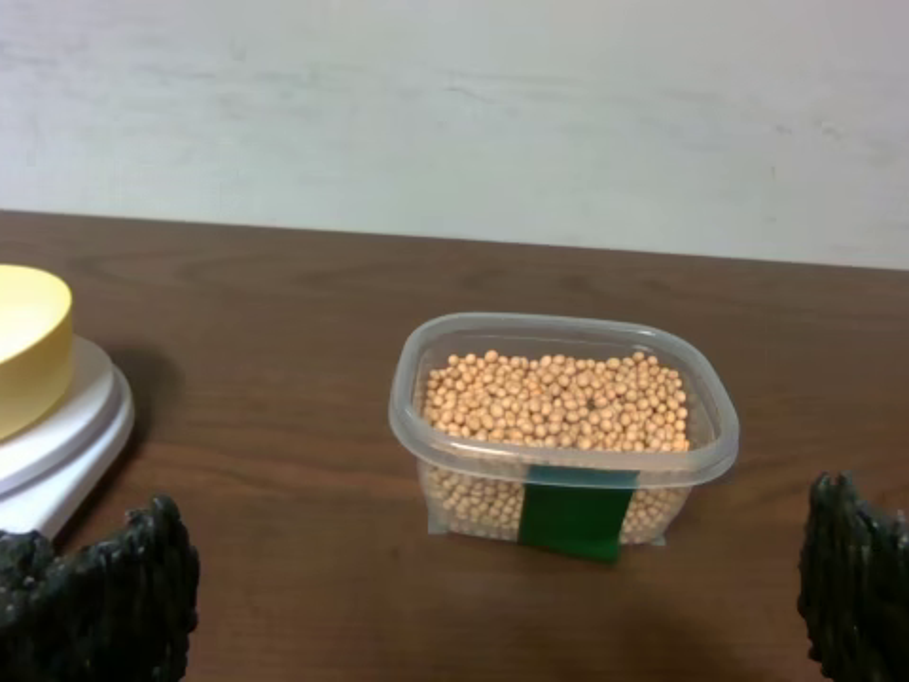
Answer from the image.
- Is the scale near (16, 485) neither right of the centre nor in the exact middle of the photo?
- yes
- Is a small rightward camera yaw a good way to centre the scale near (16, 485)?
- no
